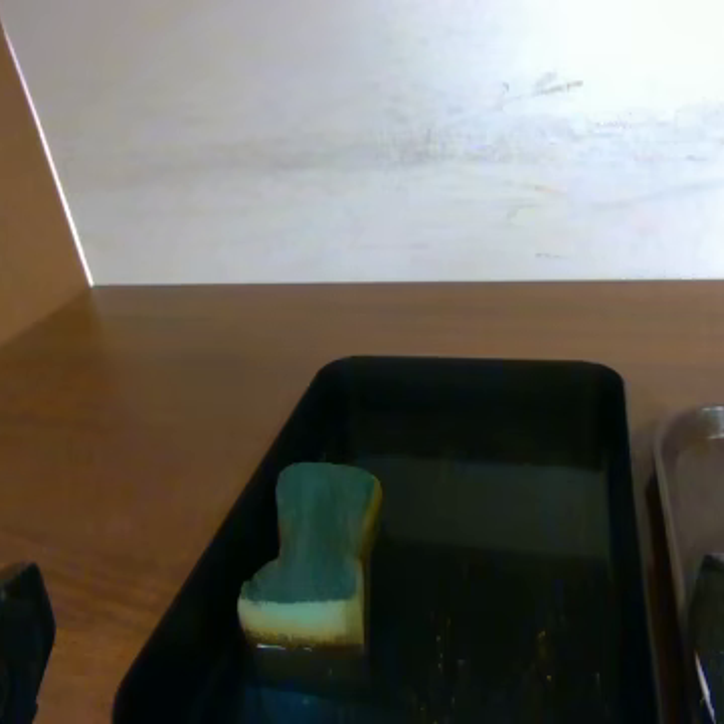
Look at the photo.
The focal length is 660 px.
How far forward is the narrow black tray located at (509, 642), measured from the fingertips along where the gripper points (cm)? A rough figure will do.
13 centimetres
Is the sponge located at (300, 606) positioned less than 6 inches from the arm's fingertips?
no
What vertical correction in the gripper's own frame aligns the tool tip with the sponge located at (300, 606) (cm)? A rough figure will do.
down by 14 centimetres
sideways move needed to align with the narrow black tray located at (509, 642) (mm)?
right by 58 millimetres
